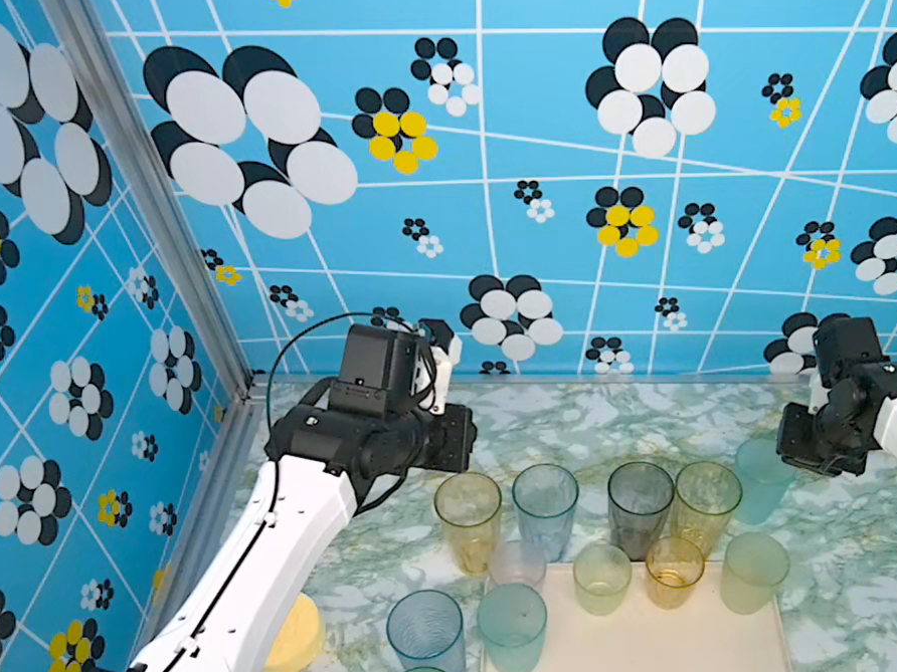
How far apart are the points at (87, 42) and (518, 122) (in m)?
0.49
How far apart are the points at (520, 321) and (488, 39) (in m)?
0.43
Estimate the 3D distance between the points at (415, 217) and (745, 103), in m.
0.47
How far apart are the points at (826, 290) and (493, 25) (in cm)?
62.1
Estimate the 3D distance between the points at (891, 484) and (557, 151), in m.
0.68
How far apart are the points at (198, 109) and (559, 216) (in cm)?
47.7
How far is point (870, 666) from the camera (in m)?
0.92
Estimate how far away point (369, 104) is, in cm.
91.8
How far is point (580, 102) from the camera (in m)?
0.93
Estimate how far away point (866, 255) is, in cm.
109.6
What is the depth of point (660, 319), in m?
1.19
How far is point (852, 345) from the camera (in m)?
0.76
